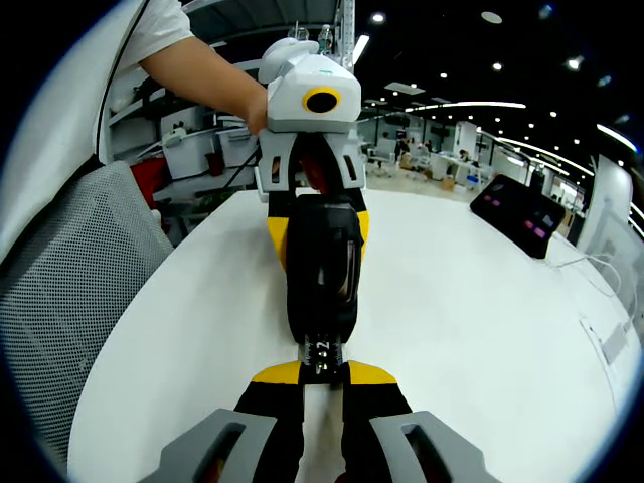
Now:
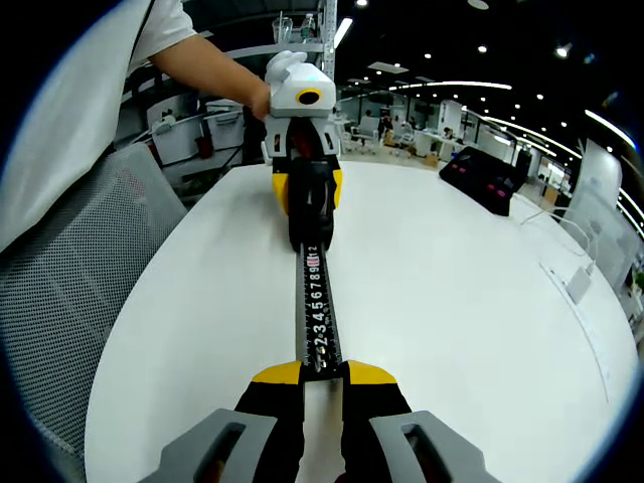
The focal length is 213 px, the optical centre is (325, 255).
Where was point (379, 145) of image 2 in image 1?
[396, 168]
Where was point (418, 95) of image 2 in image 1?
[433, 116]
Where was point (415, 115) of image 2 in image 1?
[430, 137]
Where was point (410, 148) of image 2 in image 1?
[426, 171]
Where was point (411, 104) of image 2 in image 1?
[426, 126]
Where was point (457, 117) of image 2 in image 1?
[472, 139]
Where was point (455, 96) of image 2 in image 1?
[470, 117]
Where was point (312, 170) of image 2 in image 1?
[328, 220]
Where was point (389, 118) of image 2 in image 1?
[406, 140]
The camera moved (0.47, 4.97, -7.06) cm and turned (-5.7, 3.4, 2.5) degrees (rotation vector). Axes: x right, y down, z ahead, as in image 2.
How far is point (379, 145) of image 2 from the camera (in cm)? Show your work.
Match in image 1: (396, 168)
Lens distortion: too large to triangulate
Estimated depth ≈ 434.7 cm
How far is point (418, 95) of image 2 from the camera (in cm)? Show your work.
Match in image 1: (433, 116)
Lens distortion: too large to triangulate
Estimated depth ≈ 400.7 cm
